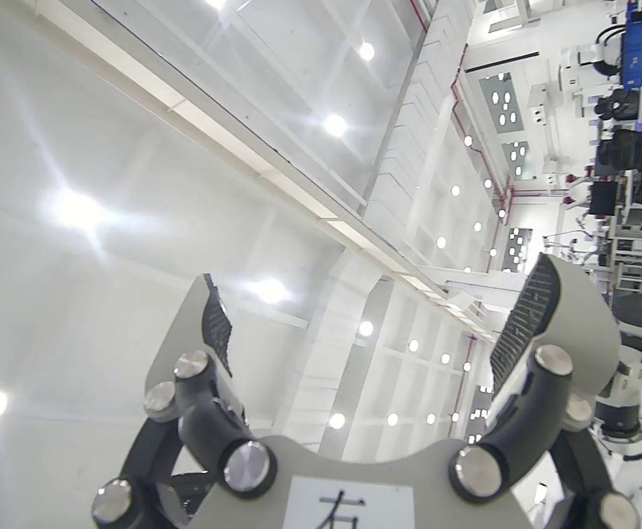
Q1. Tell me: point (166, 141) or point (270, 102), which is nearer the camera? Tell me briefly.
A1. Point (166, 141), it seems.

Q2. Along the optical axis, what's the offset from point (102, 143) to point (231, 197) in centimeters? Answer in a sentence.
A2. The gap is 84 centimeters.

Q3. In terms of distance from the camera, by what margin does point (530, 220) exceed point (55, 343) in centimeters? Tell me briefly.
A3. Around 400 centimeters, I think.

Q4. Tell me the distance from the viewpoint to point (102, 148). (in centimeters) Answer in a sentence.
A4. Point (102, 148) sits about 317 centimeters away.

Q5. Report the point-to-point distance between point (231, 197) and point (102, 148). (in centimeters) Tell me briefly.
A5. Around 139 centimeters, point to point.

